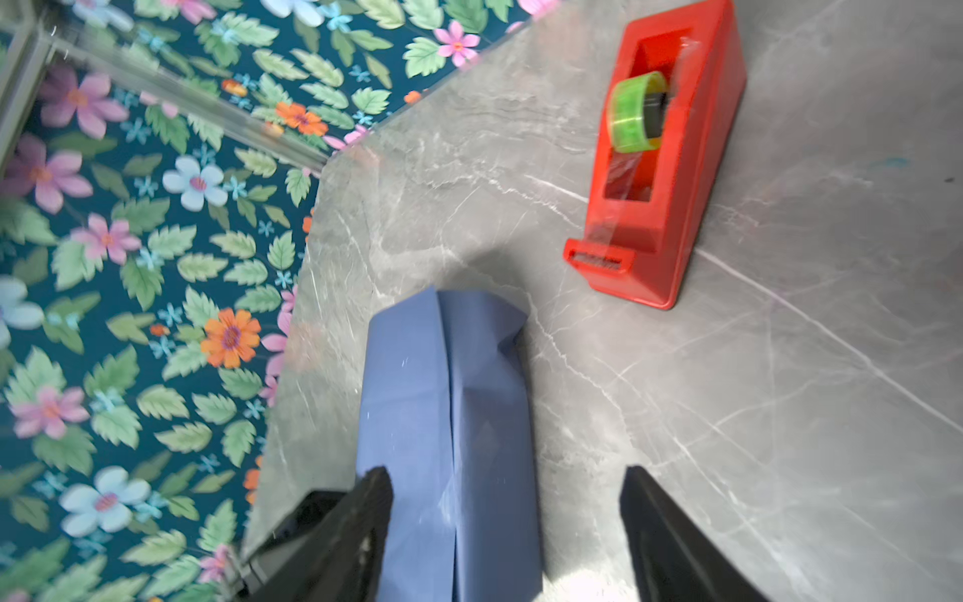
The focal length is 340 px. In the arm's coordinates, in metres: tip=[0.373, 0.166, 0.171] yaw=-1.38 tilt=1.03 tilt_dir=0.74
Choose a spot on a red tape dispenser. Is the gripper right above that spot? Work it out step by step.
Red tape dispenser: pixel (680, 67)
Where the gripper would land: (669, 449)
Gap right in the picture ≈ 0.058 m
Gap up in the picture ≈ 0.179 m
Picture right, in the arm's axes = (cos(yaw), sin(yaw)) = (cos(-1.38), sin(-1.38)) = (0.190, -0.982)
Picture up, in the arm's axes = (-sin(yaw), cos(yaw)) = (0.982, 0.190)
Move = gap right * picture right + gap up * picture up = 0.058 * (0.190, -0.982) + 0.179 * (0.982, 0.190) = (0.187, -0.023) m
Target = tip + move = (0.373, 0.166) + (0.187, -0.023) = (0.560, 0.143) m
Length of the move = sqrt(0.187^2 + (-0.023)^2) = 0.188 m
Lined up (within 0.02 m)? 0.188 >= 0.02, so no
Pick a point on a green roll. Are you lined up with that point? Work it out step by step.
Green roll: pixel (627, 103)
Where the gripper would land: (669, 449)
Gap right in the picture ≈ 0.030 m, after correcting for the viewing angle (in raw pixels, the point is left of the landing spot)
Gap up in the picture ≈ 0.168 m
Picture right, in the arm's axes = (cos(yaw), sin(yaw)) = (cos(-1.38), sin(-1.38)) = (0.190, -0.982)
Picture up, in the arm's axes = (-sin(yaw), cos(yaw)) = (0.982, 0.190)
Move = gap right * picture right + gap up * picture up = 0.030 * (0.190, -0.982) + 0.168 * (0.982, 0.190) = (0.171, 0.002) m
Target = tip + move = (0.373, 0.166) + (0.171, 0.002) = (0.544, 0.168) m
Length of the move = sqrt(0.171^2 + 0.002^2) = 0.171 m
Lined up (within 0.02 m)? 0.171 >= 0.02, so no
